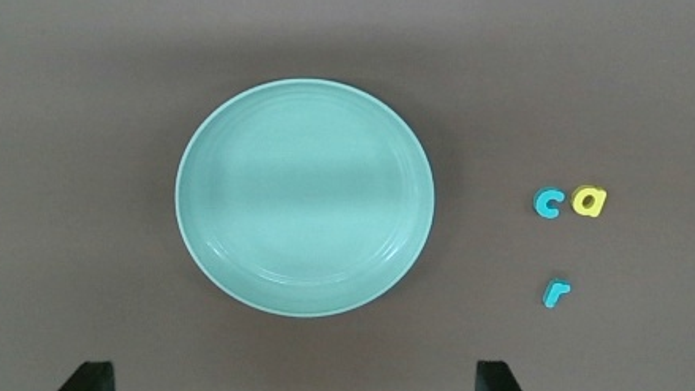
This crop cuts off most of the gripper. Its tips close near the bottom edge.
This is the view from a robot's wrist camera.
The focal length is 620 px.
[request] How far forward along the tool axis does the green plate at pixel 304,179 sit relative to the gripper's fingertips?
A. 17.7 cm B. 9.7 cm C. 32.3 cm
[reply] C
